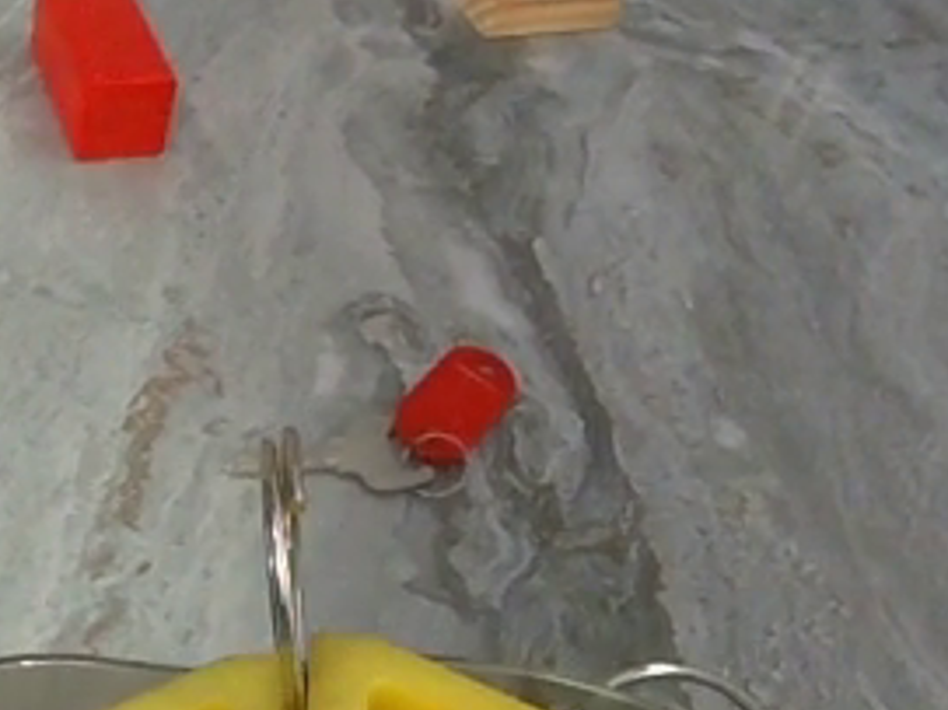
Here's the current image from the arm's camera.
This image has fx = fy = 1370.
Prompt: Pick the larger one by real-world size: the red block at pixel (110, 78) or the red key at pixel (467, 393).
[a] the red block [b] the red key
Response: a

Prompt: quick one: does the red key move right or left to get to the red block at pixel (110, 78)?
[a] right [b] left
Response: b

Prompt: Toward the red key in the image: is the red block at pixel (110, 78) moved up or down?
[a] up [b] down
Response: b

